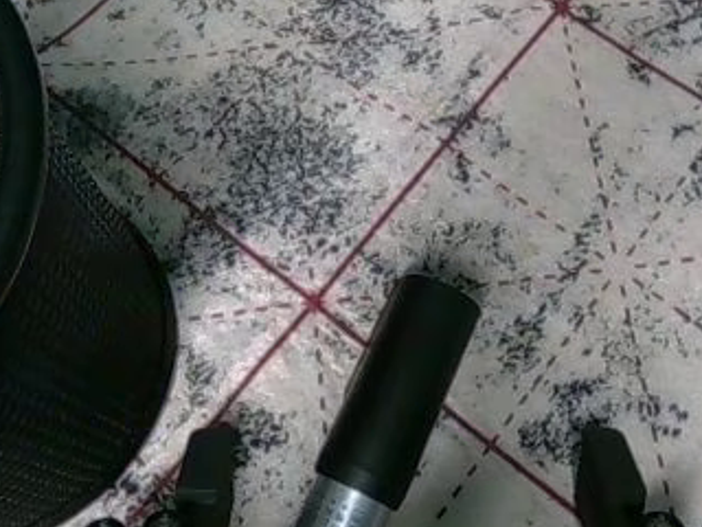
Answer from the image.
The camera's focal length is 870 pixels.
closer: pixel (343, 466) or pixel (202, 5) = pixel (343, 466)
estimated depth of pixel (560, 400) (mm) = 190
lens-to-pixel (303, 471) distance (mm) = 187
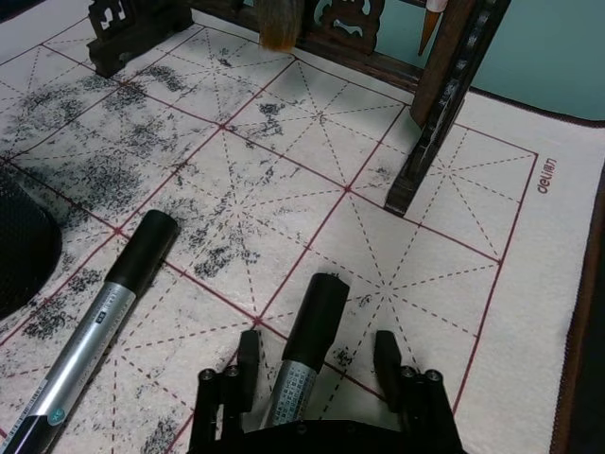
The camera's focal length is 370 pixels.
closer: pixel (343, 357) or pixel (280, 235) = pixel (343, 357)
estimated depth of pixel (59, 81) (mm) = 290
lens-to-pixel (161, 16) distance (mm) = 306
